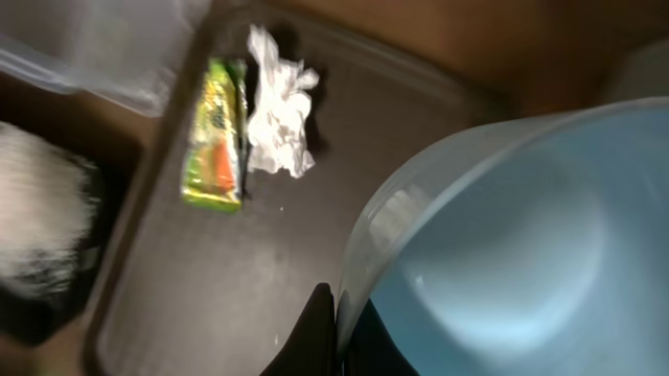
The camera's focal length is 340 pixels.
Q1. Suppose a sheet of paper hides the photo's right half. Would most of the snack wrapper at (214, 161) be hidden?
a: no b: yes
A1. a

Q2. For someone being photographed and looking back at this camera, is the snack wrapper on their right or left?
a: right b: left
A2. a

